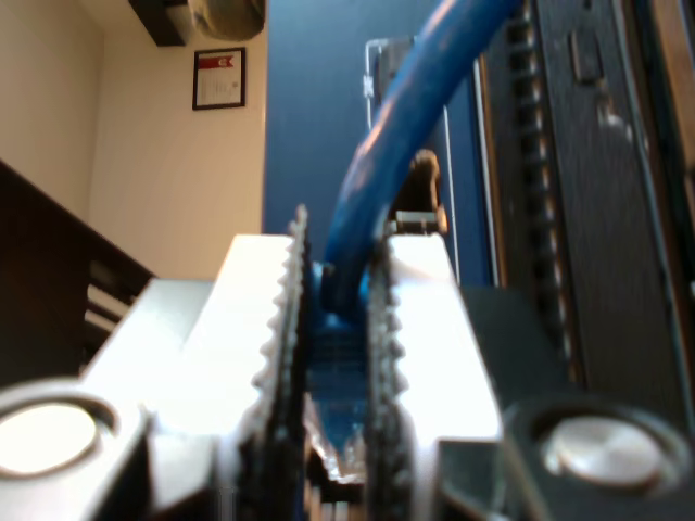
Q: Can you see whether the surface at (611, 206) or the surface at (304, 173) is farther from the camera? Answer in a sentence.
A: The surface at (304, 173) is further.
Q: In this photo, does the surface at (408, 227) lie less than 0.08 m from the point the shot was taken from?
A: nope
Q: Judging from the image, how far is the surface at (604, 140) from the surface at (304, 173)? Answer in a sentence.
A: It comes to 0.065 m.
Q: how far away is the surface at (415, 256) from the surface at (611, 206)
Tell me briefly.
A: About 0.051 m.
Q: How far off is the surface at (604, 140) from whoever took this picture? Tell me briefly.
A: 0.135 m from the camera.
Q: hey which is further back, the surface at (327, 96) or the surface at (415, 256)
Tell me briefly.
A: Looks like the surface at (327, 96).
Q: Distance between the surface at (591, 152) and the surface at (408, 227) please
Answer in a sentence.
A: I get 0.040 m.
